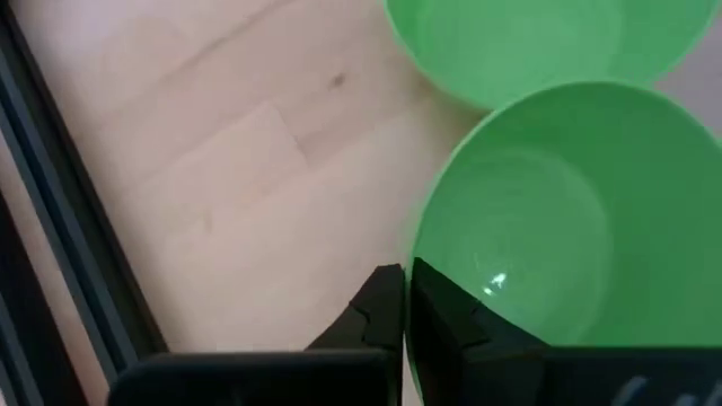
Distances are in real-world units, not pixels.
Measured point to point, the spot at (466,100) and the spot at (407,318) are 12 centimeters apart.
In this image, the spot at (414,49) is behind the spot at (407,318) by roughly 9 centimeters.
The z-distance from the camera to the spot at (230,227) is 21 centimeters.
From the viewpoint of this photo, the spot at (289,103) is 21 centimeters away.
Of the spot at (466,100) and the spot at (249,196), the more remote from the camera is the spot at (249,196).
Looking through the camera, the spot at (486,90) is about 18 centimeters away.
